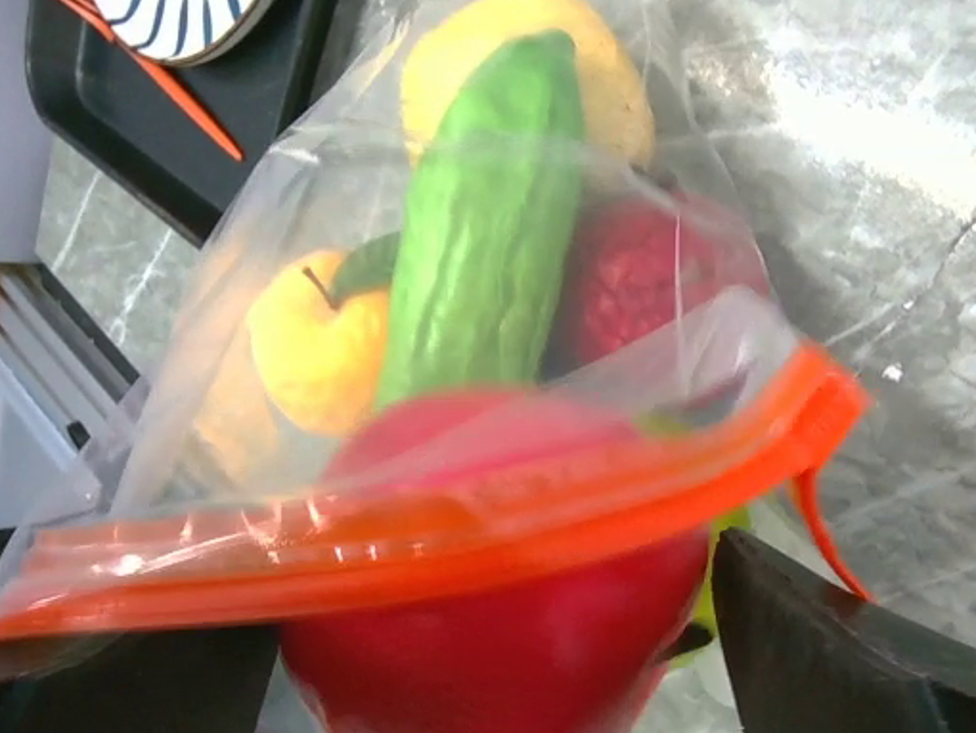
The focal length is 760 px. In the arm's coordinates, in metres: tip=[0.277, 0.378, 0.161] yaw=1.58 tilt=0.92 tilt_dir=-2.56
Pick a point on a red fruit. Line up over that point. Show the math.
Red fruit: pixel (490, 684)
Going straight down, the gripper lands at: (497, 542)
Offset right in the image ≈ 0.021 m
Offset up in the image ≈ -0.012 m
Image right, in the arm's axes = (cos(yaw), sin(yaw)) = (cos(1.58), sin(1.58)) = (-0.009, 1.000)
Image up, in the arm's axes = (-sin(yaw), cos(yaw)) = (-1.000, -0.009)
Move = offset right * image right + offset up * image up = 0.021 * (-0.009, 1.000) + (-0.012) * (-1.000, -0.009) = (0.012, 0.021) m
Target = tip + move = (0.277, 0.378) + (0.012, 0.021) = (0.289, 0.399) m
Distance to move = sqrt(0.012^2 + 0.021^2) = 0.024 m
Lined up before the move (within 0.02 m)? 0.024 >= 0.02, so no
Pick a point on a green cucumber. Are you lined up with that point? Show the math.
Green cucumber: pixel (481, 224)
Going straight down, the gripper lands at: (497, 542)
Offset right in the image ≈ -0.038 m
Offset up in the image ≈ 0.070 m
Image right, in the arm's axes = (cos(yaw), sin(yaw)) = (cos(1.58), sin(1.58)) = (-0.009, 1.000)
Image up, in the arm's axes = (-sin(yaw), cos(yaw)) = (-1.000, -0.009)
Move = offset right * image right + offset up * image up = -0.038 * (-0.009, 1.000) + 0.070 * (-1.000, -0.009) = (-0.070, -0.039) m
Target = tip + move = (0.277, 0.378) + (-0.070, -0.039) = (0.207, 0.339) m
Distance to move = sqrt((-0.070)^2 + (-0.039)^2) = 0.080 m
Lined up (within 0.02 m)? 0.080 >= 0.02, so no
